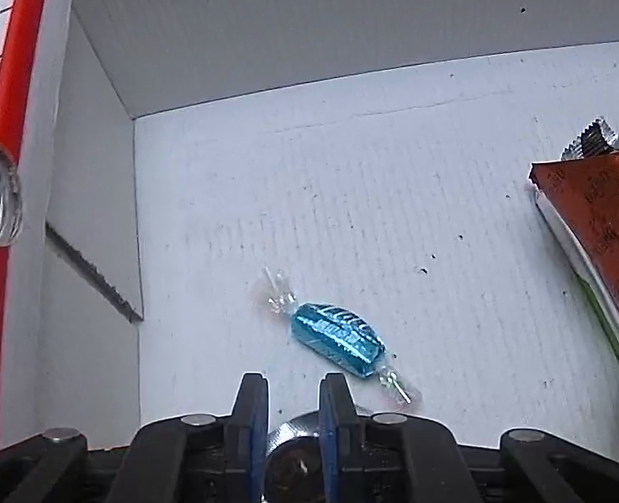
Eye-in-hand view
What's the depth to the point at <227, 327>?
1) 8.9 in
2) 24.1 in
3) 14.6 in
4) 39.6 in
1)
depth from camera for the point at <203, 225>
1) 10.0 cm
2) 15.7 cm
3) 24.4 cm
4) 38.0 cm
3)
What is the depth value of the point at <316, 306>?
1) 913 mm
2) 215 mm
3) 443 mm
2)
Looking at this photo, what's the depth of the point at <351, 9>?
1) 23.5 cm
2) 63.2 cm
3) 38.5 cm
1)
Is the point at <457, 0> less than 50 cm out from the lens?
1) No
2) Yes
2)
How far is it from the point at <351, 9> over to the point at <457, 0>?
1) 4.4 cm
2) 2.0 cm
1)
